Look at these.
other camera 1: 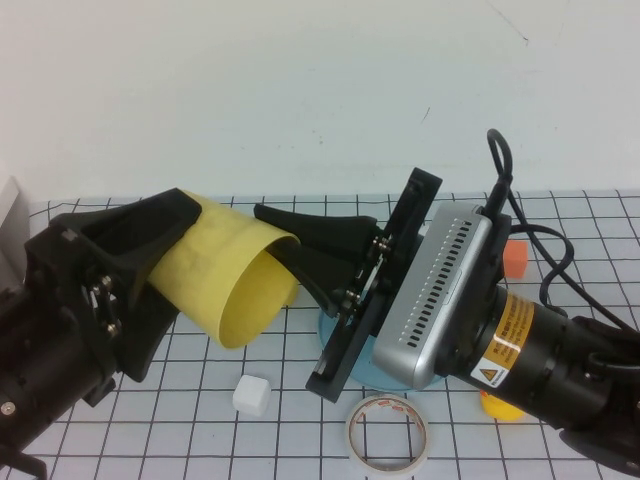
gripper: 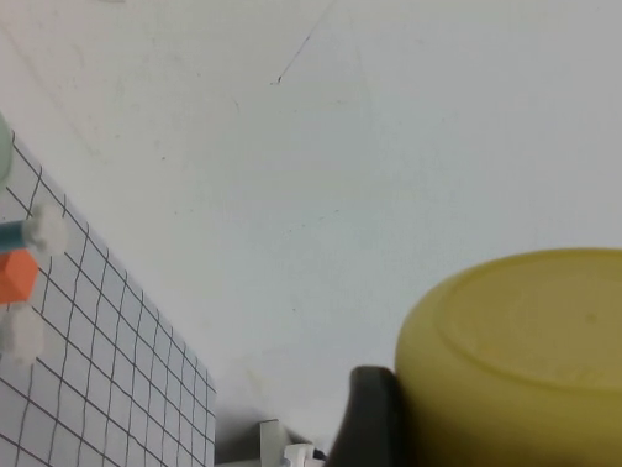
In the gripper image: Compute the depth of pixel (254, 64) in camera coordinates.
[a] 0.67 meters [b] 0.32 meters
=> [a]
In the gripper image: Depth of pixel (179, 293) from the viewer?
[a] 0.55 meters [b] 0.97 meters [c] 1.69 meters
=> [b]
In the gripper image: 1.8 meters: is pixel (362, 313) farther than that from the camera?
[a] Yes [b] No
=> [b]
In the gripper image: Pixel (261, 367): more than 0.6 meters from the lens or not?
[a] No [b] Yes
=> [b]
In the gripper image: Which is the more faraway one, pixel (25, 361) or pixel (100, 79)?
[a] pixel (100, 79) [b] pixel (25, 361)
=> [a]
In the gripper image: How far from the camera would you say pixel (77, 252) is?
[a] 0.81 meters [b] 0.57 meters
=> [a]
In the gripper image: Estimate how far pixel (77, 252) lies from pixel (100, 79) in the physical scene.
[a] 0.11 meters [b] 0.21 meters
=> [b]
